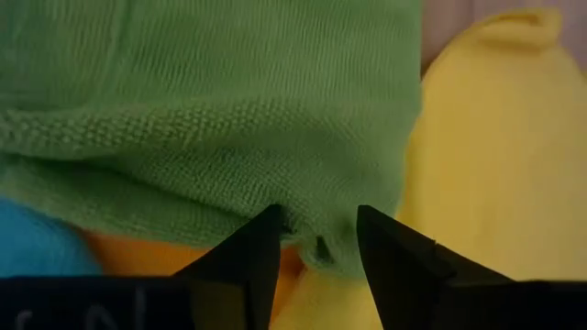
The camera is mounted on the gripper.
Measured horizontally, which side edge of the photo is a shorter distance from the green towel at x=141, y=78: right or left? left
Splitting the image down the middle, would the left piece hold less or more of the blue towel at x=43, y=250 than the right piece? more
